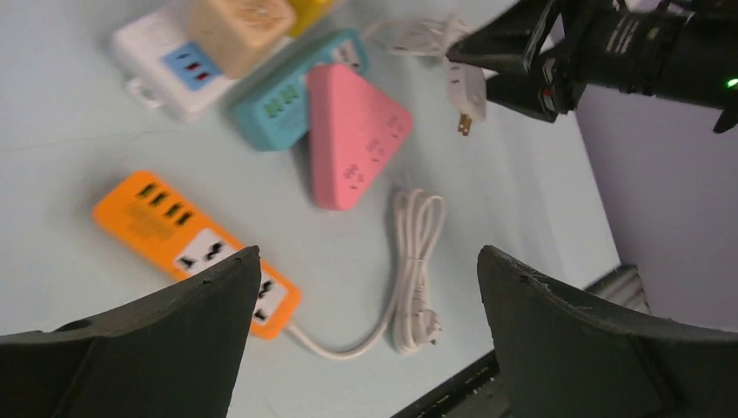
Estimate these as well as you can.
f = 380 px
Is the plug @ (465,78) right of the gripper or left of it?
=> right
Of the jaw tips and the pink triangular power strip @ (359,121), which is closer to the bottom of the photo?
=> the jaw tips
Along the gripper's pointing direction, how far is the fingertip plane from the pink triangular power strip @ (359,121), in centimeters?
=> 22 centimeters
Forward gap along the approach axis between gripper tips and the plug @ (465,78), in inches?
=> 9 inches
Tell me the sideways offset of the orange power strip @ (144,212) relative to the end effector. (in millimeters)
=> 158 millimeters left
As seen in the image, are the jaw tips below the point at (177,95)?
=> yes
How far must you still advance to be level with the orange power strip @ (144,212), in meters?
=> 0.09 meters
